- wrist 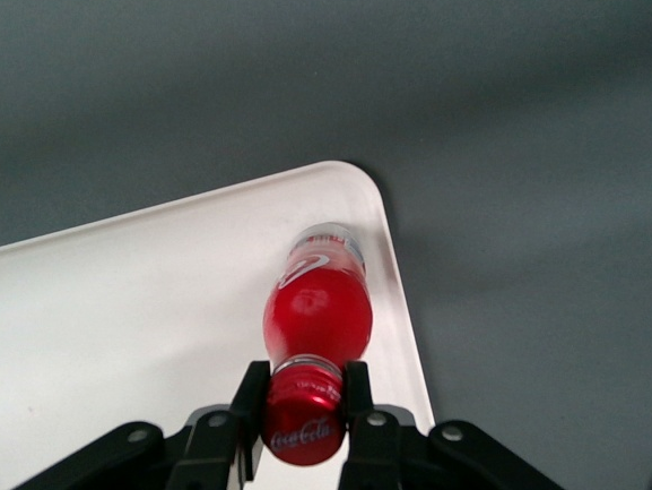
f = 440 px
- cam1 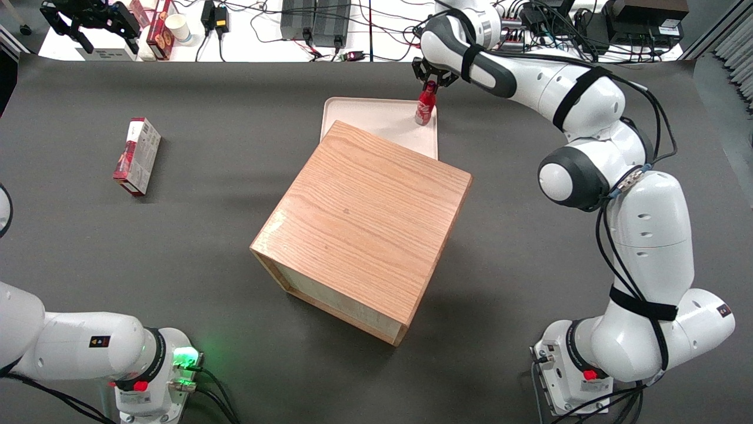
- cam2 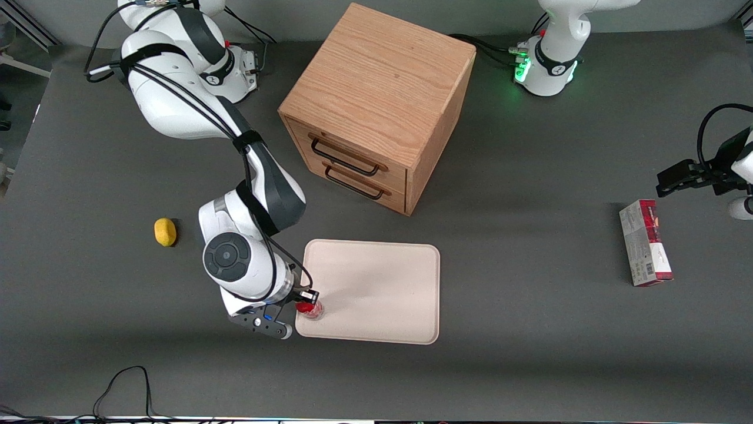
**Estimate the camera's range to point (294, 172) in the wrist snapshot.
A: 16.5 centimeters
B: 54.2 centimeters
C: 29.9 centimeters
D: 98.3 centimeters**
C: 29.9 centimeters

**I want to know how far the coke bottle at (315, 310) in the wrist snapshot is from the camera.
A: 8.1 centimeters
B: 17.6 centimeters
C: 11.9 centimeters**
B: 17.6 centimeters

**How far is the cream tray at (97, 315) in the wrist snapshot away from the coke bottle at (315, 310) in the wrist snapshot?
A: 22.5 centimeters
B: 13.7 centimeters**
A: 22.5 centimeters

